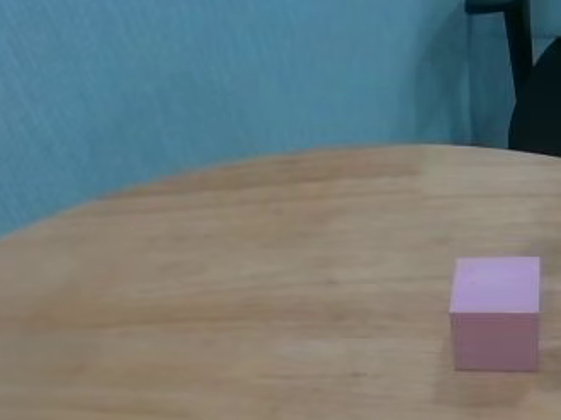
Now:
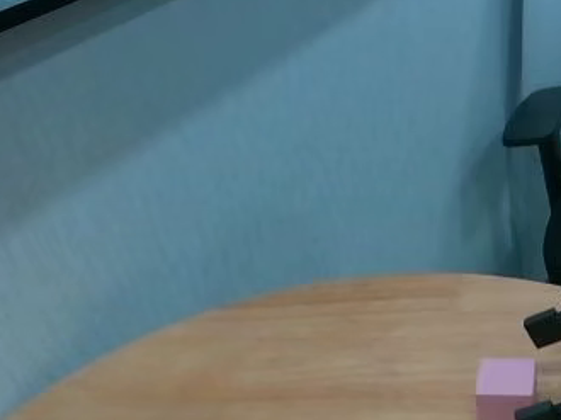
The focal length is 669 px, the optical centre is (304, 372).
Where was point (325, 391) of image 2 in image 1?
[234, 310]
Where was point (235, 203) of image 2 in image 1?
[130, 63]
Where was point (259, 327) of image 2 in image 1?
[149, 222]
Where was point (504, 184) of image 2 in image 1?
[463, 65]
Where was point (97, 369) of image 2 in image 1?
out of view
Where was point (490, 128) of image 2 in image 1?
out of view
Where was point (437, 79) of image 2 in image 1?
out of view
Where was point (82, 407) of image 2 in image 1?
out of view
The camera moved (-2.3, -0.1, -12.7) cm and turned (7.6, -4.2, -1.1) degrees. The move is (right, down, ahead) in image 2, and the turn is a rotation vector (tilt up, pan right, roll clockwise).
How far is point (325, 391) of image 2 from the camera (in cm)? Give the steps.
In image 1: (234, 310)
Lens distortion: small
Without the rotation = (234, 310) rotated by (-7.6, 4.2, 1.1) degrees = (284, 398)
Parallax in x = 284 - 325 = -41 px
Pixels from centre = 284 - 304 = -20 px
Depth = (focal length · move right - pixels from centre · move ahead) / parallax = (669 · (-2.3) - (-20) · (-12.7)) / (-41) = (-1538.7 - 254) / (-41) = -1792.7 / (-41) = 43.7 cm
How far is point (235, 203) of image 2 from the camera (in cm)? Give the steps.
In image 1: (130, 63)
Lens distortion: small
Without the rotation = (130, 63) rotated by (-7.6, 4.2, 1.1) degrees = (193, 166)
Parallax in x = 193 - 235 = -42 px
Pixels from centre = 193 - 304 = -111 px
Depth = (focal length · move right - pixels from centre · move ahead) / parallax = (669 · (-2.3) - (-111) · (-12.7)) / (-42) = (-1538.7 - 1409.7) / (-42) = -2948.4 / (-42) = 70.2 cm
